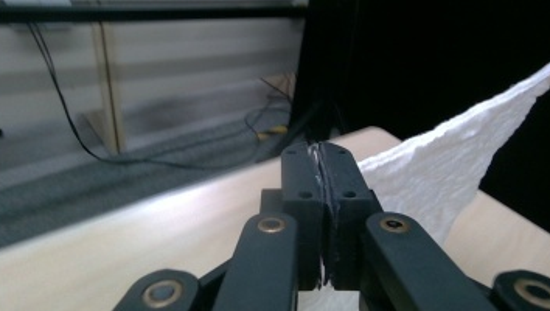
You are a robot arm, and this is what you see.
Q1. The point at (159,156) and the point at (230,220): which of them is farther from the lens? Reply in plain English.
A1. The point at (159,156) is the more distant one.

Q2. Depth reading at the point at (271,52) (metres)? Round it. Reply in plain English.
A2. I'd estimate 1.8 m.

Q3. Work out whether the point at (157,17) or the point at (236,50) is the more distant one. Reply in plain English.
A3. My answer is the point at (236,50).

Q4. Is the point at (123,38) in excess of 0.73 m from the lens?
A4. Yes

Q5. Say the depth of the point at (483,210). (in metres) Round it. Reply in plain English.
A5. 0.6 m from the camera.

